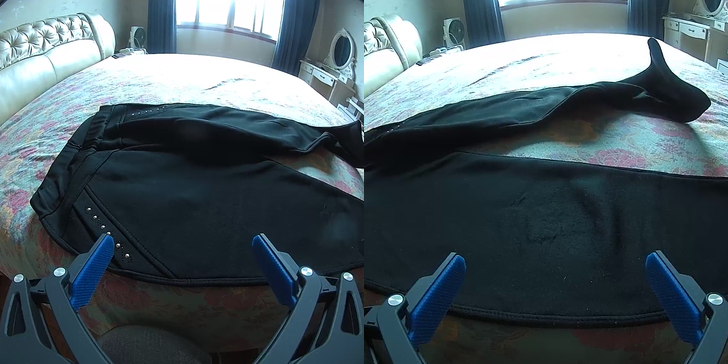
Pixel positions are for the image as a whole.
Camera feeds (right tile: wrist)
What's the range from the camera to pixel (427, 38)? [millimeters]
About 1904 mm from the camera.
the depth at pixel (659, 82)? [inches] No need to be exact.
The depth is 12 in.
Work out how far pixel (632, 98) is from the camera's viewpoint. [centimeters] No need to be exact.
34 cm, roughly.
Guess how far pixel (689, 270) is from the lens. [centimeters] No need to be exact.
Its depth is about 13 cm.
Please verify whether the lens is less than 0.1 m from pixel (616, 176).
No
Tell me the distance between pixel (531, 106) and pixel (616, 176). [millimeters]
Roughly 213 mm in a straight line.
